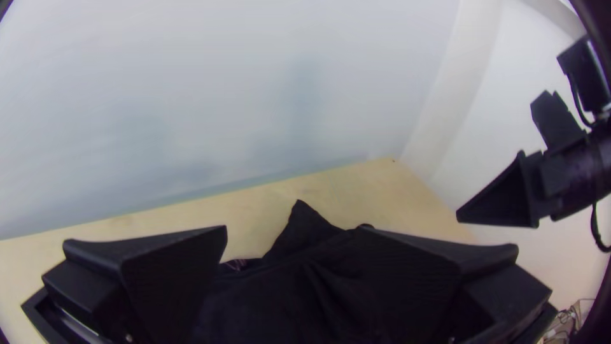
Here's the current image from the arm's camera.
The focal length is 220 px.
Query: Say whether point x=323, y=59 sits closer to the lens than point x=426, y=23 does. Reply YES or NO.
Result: YES.
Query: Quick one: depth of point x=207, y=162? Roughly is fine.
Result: About 36 centimetres.
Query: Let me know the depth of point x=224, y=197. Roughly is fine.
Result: About 33 centimetres.
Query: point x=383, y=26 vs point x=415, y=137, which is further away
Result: Point x=415, y=137.
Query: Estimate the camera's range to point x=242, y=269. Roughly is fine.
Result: About 23 centimetres.
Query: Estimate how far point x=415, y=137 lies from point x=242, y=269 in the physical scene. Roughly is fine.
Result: About 85 centimetres.
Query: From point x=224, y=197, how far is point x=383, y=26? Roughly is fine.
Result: About 46 centimetres.
